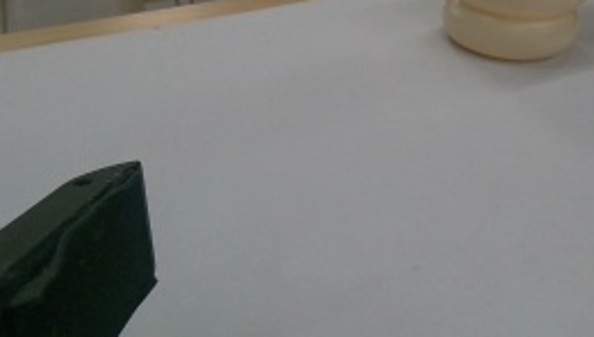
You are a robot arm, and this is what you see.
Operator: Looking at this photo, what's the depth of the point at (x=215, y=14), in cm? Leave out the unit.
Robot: 50.4
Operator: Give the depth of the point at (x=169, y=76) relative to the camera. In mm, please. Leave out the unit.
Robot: 350
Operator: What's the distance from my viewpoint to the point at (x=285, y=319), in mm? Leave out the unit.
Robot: 186
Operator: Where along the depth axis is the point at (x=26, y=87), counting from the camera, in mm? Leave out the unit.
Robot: 342
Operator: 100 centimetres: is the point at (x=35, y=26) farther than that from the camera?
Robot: Yes.
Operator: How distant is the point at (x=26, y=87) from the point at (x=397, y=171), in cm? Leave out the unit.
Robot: 25.2
